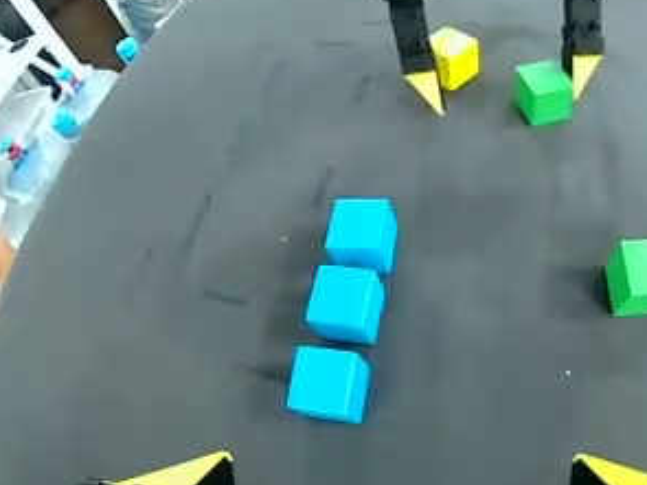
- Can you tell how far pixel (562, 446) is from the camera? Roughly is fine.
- 0.18 meters.
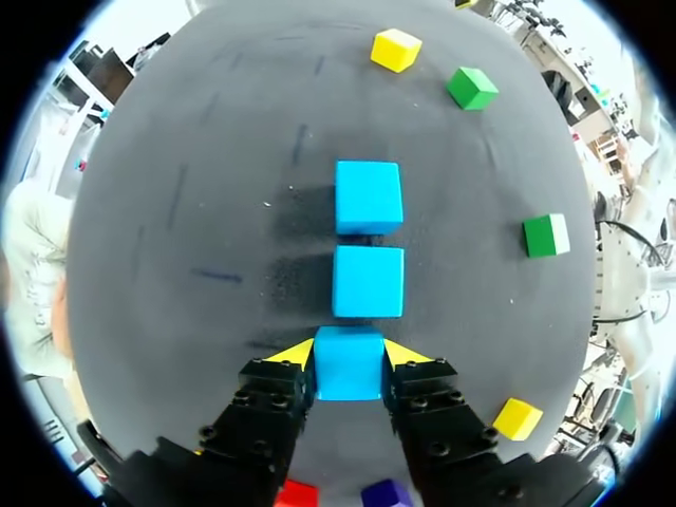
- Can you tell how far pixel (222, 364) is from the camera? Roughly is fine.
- 0.11 meters.
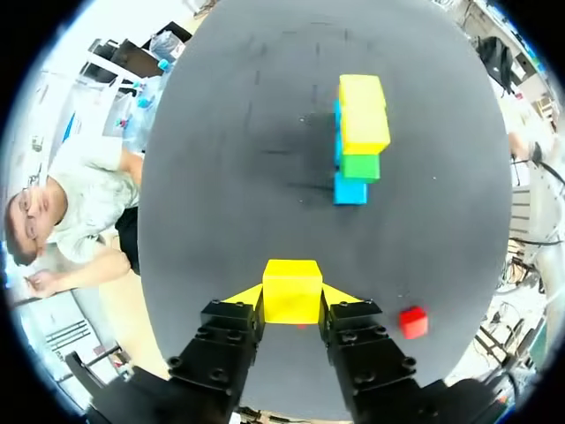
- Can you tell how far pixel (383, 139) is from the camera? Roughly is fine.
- 0.11 meters.
